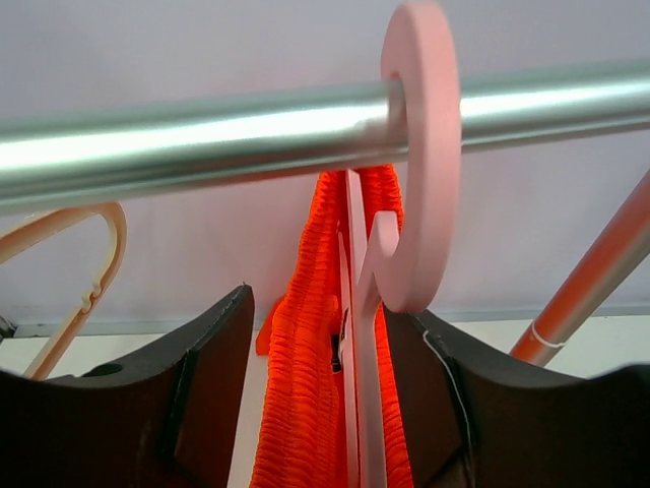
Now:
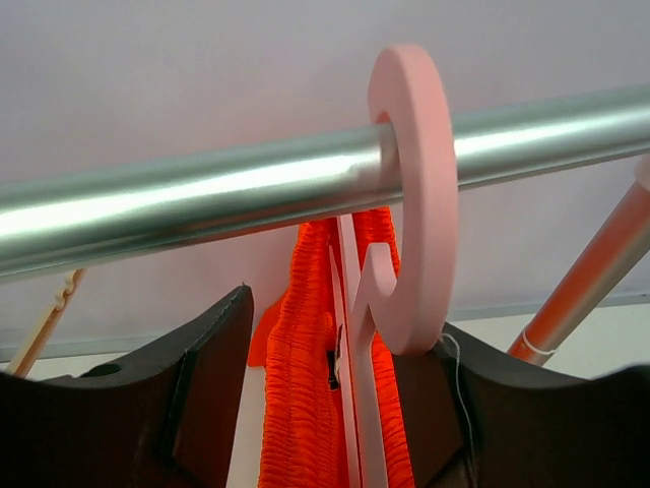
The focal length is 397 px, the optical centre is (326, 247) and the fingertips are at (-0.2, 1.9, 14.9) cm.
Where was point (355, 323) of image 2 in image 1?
[360, 294]
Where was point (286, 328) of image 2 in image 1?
[292, 307]
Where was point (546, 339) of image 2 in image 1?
[553, 332]
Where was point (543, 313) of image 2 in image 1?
[552, 306]
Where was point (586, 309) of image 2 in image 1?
[593, 305]
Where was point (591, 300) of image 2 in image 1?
[598, 295]
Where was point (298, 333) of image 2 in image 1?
[303, 313]
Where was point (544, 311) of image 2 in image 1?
[552, 303]
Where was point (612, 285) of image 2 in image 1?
[618, 282]
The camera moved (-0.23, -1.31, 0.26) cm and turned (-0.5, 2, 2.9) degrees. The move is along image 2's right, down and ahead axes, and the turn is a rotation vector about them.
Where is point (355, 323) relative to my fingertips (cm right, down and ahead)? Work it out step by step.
Match in image 1: (360, 294)
Lens distortion: small
With the camera's turn undone = (360, 294) rotated by (0.5, -2, -2.9) degrees = (348, 289)
Shift in y = 289 - 323 = -34 px
Pixels from centre = 289 - 247 = 42 px
Depth = (focal length * move down - pixels from centre * move ahead) / shift = (397 * (-1.31) - 42 * 0.26) / (-34) = (-520.07 - 10.92) / (-34) = -530.99 / (-34) = 15.6 cm
Right of the camera = (x - centre x) * depth / focal length = (355 - 326) * 15.6 / 397 = 1.1 cm
Down from the camera = (y - centre y) * depth / focal length = (323 - 247) * 15.6 / 397 = 3.0 cm
Offset = (right, down, depth) - fingertips = (1.1, 3.0, 15.6) - (-0.2, 1.9, 14.9) = (1.3, 1.1, 0.7) cm
Between the fingers? maybe
